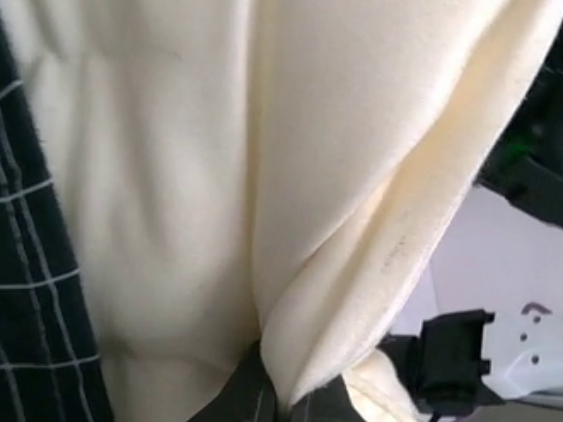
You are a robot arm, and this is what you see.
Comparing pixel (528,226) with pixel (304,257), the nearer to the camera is pixel (304,257).
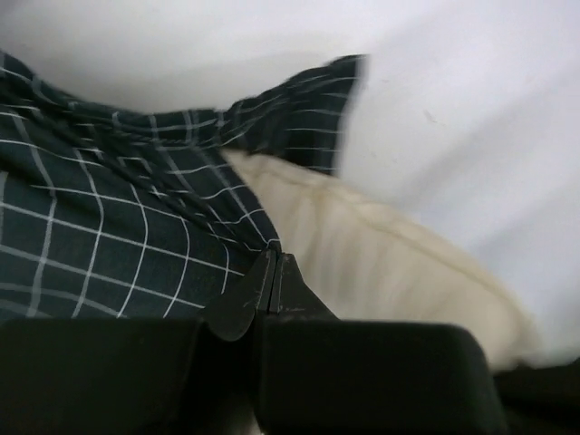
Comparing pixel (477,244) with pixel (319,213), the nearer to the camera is pixel (319,213).
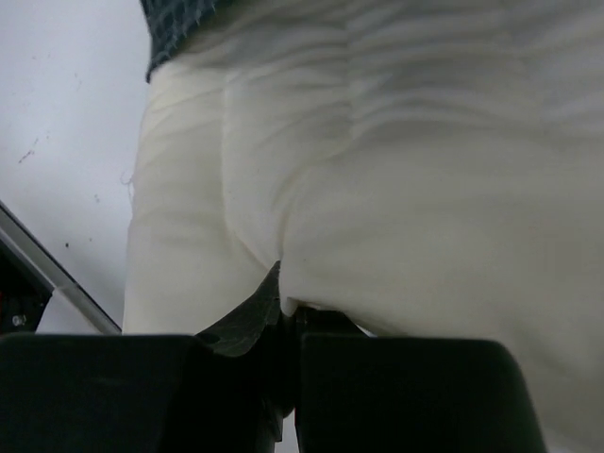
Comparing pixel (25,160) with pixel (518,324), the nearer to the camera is pixel (518,324).
